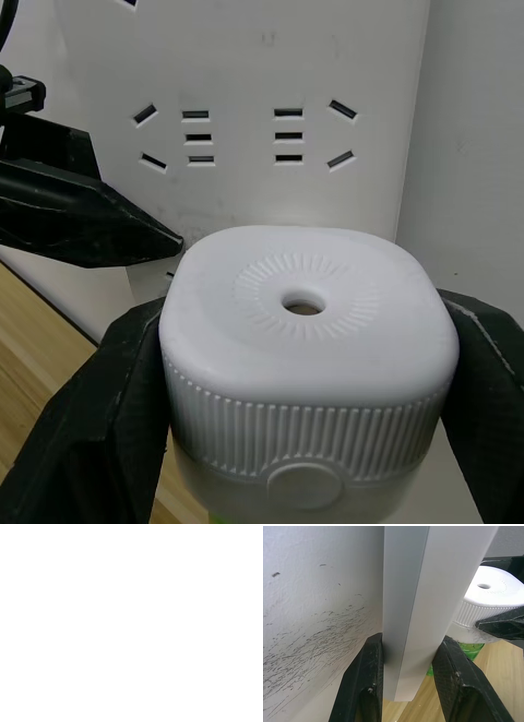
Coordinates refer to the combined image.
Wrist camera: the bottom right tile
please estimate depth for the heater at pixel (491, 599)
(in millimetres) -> 105
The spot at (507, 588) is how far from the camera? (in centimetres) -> 11.5
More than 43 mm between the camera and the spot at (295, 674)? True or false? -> True.
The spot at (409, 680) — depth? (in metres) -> 0.096
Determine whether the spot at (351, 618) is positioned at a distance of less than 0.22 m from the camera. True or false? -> True.
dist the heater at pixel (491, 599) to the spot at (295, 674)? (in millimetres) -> 136
